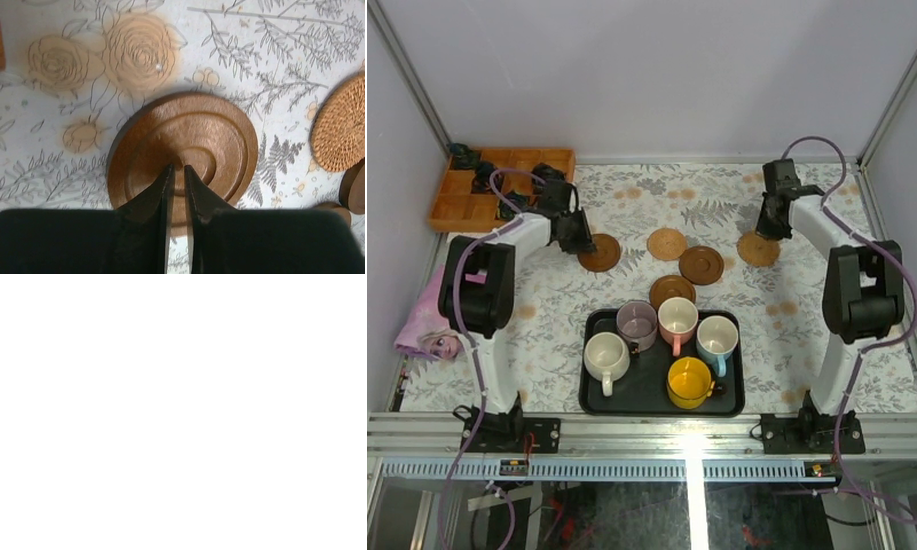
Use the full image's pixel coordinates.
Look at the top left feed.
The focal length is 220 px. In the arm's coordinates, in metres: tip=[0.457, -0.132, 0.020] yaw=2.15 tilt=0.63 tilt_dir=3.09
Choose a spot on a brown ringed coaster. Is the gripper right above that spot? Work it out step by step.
Brown ringed coaster: at (188, 131)
Going straight down, the gripper lands at: (178, 167)
Error right in the picture ≈ 0.006 m
Error up in the picture ≈ 0.026 m
Picture right, in the arm's axes = (cos(yaw), sin(yaw)) = (cos(2.15), sin(2.15)) = (-0.547, 0.837)
Picture up, in the arm's axes = (-sin(yaw), cos(yaw)) = (-0.837, -0.547)
Move = error right · picture right + error up · picture up = 0.006 · (-0.547, 0.837) + 0.026 · (-0.837, -0.547) = (-0.025, -0.009) m
Goal = tip + move = (0.457, -0.132) + (-0.025, -0.009) = (0.432, -0.141) m
Length of the move = √((-0.025)² + (-0.009)²) = 0.027 m
Lined up (within 0.02 m)? 0.027 ≥ 0.02, so no
